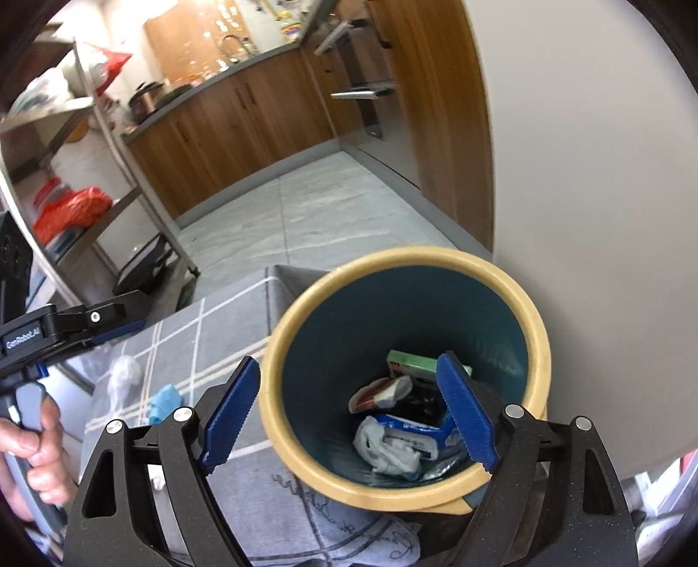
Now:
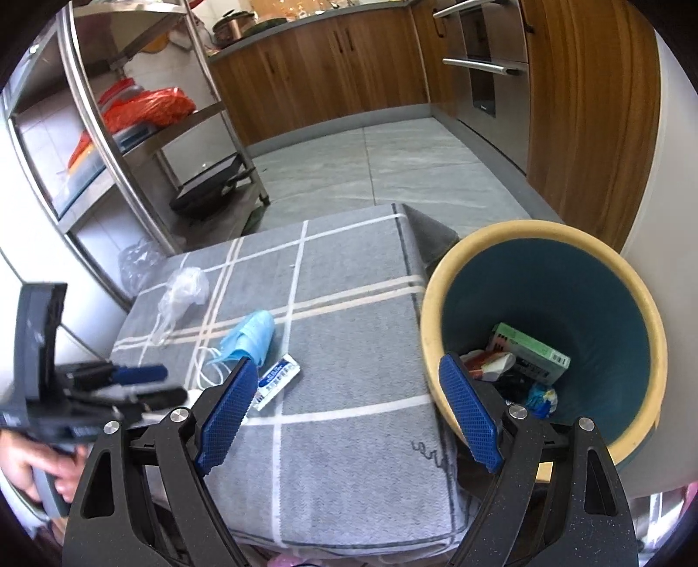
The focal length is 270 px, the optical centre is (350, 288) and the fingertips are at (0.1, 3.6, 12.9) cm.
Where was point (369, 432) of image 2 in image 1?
[244, 468]
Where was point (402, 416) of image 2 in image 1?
[265, 454]
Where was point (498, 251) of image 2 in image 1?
[345, 293]
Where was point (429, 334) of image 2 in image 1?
[264, 389]
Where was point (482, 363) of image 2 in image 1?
[376, 392]
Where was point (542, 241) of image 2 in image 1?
[395, 270]
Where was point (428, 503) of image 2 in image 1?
[291, 524]
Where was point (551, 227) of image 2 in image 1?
[403, 253]
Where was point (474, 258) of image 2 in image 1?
[317, 309]
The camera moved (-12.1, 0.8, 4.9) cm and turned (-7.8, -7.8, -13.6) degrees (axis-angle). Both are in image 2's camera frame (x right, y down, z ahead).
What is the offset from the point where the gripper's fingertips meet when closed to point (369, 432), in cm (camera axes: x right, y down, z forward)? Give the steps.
Match in image 1: (244, 468)
Lens distortion: too large to triangulate
Estimated depth: about 18.6 cm
Right of the camera: about 1.5 cm
Down from the camera: about 11.1 cm
Offset = (right, down, depth) - fingertips = (1.5, 11.1, 18.6) - (0.1, 3.6, 12.9) = (1.4, 7.5, 5.7) cm
Between the fingers? no
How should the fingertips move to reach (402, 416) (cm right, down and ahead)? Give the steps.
Match in image 1: (265, 454)
Lens distortion: too large to triangulate
Estimated depth: about 18.8 cm
Right of the camera: about 4.1 cm
Down from the camera: about 9.9 cm
Offset = (right, down, depth) - fingertips = (4.1, 9.9, 18.8) - (0.1, 3.6, 12.9) = (4.0, 6.3, 5.9) cm
Between the fingers? no
